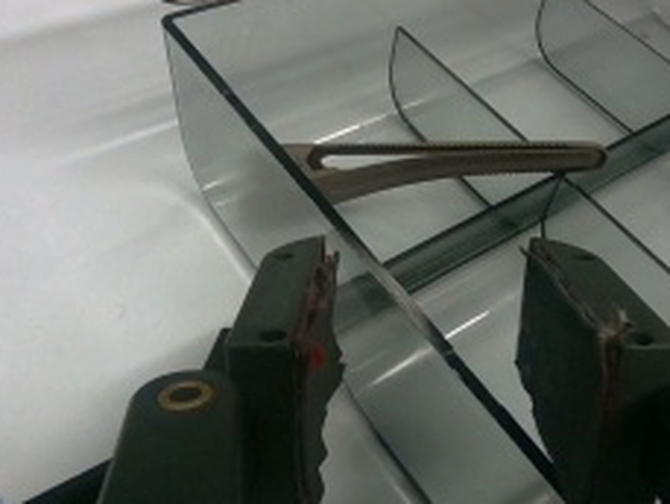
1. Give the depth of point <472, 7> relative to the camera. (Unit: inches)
7.0 in
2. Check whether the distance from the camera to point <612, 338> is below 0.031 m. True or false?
false
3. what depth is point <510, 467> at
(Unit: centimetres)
7.9 cm
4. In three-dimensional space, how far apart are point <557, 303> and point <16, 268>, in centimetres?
11.7 cm
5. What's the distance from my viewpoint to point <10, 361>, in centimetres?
13.0 cm
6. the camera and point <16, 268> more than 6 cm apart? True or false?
true
